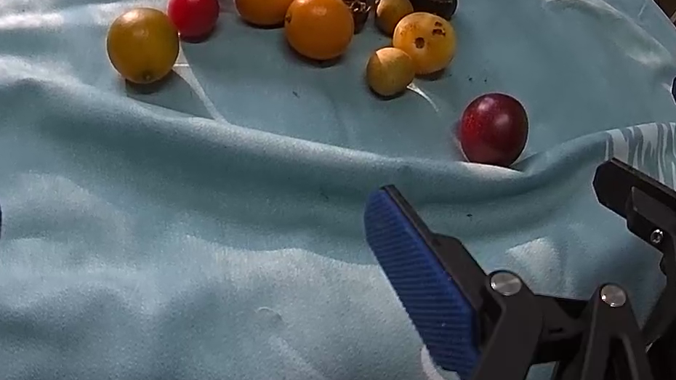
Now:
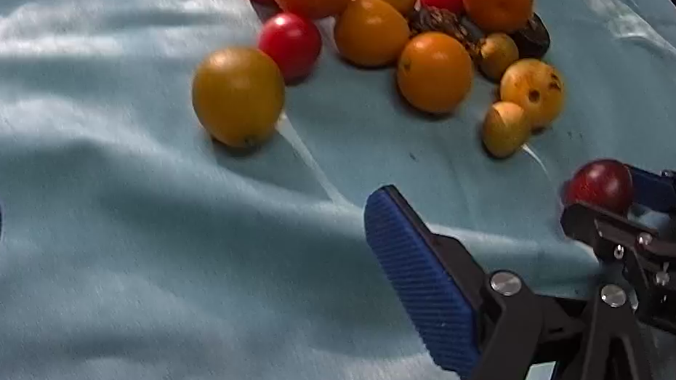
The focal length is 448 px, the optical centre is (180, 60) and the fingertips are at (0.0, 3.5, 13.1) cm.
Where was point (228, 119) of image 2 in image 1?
[129, 60]
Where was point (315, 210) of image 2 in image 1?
[188, 122]
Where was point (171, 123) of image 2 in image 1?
[96, 72]
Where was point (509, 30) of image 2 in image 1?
out of view
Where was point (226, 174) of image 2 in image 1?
[127, 100]
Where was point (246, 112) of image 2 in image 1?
[142, 54]
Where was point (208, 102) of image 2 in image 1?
[116, 48]
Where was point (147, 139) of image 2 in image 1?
[74, 81]
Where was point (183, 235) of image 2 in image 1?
[92, 146]
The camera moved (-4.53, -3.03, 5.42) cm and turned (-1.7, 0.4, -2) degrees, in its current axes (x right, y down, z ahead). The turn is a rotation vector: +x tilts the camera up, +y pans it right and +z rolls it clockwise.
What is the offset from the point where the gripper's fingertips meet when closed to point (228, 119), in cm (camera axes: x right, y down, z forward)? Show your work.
Same point in image 1: (129, 60)
Lens distortion: small
Without the rotation = (129, 60) rotated by (1.7, -0.4, 2) degrees = (126, 45)
Parallax in x = 126 − 228 = -102 px
Pixels from centre = 126 − 180 = -54 px
Depth = (focal length × move right − pixels from centre × move ahead) ÷ parallax = (448 × (-4.53) − (-54) × 5.42) ÷ (-102) = (-2029.44 − (-292.68)) ÷ (-102) = -1736.76 ÷ (-102) = 17.0 cm
Right of the camera = (x − centre x) × depth ÷ focal length = (228 − 180) × 17.0 ÷ 448 = 1.8 cm
Down from the camera = (y − centre y) × depth ÷ focal length = (119 − 60) × 17.0 ÷ 448 = 2.2 cm
Offset = (right, down, depth) − fingertips = (1.8, 2.2, 17.0) − (0.0, 3.5, 13.1) = (1.8, -1.3, 3.9) cm
If I closed now, would that point be between the fingertips? no
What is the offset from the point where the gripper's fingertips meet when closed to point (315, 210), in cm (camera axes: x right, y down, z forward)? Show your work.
Same point in image 1: (188, 122)
Lens distortion: too large to triangulate
Depth ≈ 14.7 cm
Right of the camera ≈ 4.8 cm
Down from the camera ≈ 5.3 cm
Offset = (right, down, depth) − fingertips = (4.8, 5.3, 14.7) − (0.0, 3.5, 13.1) = (4.8, 1.8, 1.6) cm
If I closed now, would that point be between the fingertips? no
